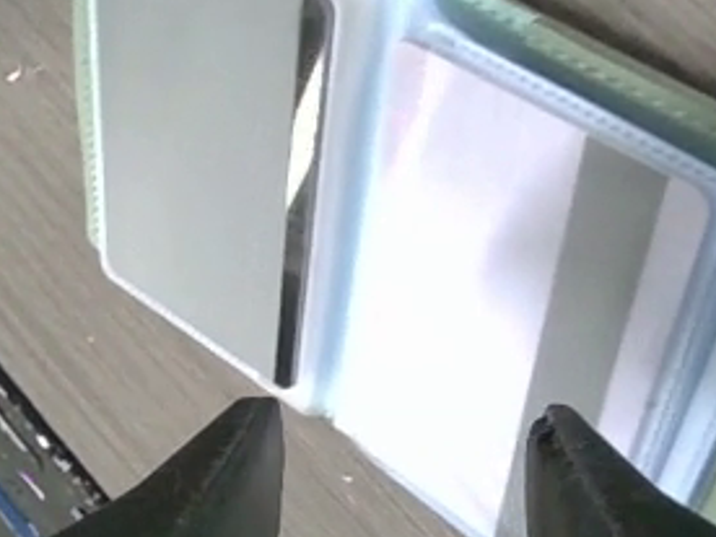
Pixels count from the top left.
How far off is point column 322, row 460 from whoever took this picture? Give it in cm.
24.7 cm
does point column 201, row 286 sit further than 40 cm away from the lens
no
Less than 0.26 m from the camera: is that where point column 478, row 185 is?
yes
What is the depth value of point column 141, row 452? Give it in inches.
12.1 in
